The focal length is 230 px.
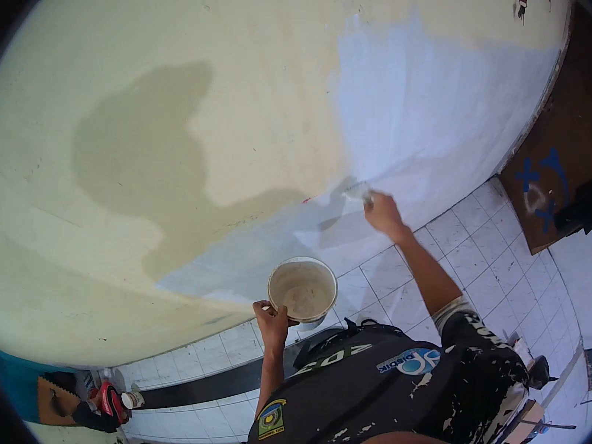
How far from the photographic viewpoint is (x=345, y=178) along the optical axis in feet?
1.922

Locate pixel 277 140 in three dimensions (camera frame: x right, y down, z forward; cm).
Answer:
(-3.5, -14.8, 39.4)

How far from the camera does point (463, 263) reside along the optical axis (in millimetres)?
1330

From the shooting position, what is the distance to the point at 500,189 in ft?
4.800

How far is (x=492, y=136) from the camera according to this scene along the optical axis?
0.780 metres

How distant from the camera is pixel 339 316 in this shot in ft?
4.682

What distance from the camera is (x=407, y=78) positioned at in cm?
36.1

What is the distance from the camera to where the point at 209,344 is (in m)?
1.631

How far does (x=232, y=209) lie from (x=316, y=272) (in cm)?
39.2

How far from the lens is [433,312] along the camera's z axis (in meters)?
0.382

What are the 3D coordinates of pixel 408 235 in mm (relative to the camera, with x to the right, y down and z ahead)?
(241, 29, 447)

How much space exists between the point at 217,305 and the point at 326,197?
2.685 feet

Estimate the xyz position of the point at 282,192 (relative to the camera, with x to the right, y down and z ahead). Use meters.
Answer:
(-0.031, -0.070, 0.532)

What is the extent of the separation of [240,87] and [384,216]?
0.380 m

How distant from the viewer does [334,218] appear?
760 mm

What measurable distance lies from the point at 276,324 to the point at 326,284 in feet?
1.046
